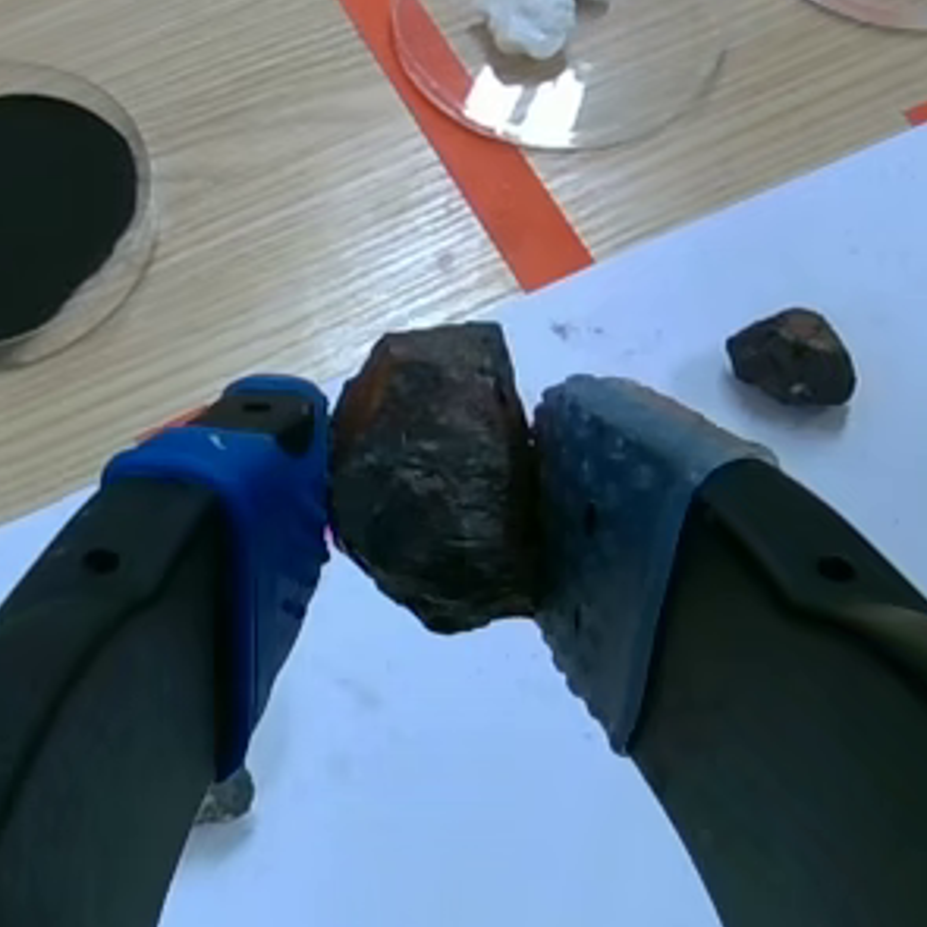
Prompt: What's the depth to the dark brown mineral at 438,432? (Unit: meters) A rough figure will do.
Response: 0.13 meters

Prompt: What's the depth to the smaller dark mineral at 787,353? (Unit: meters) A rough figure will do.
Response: 0.27 meters

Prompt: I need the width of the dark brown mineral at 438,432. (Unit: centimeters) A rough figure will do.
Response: 2 centimeters

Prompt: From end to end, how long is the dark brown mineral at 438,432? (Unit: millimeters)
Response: 34 millimeters

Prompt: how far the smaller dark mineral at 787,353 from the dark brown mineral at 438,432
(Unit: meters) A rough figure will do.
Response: 0.17 meters

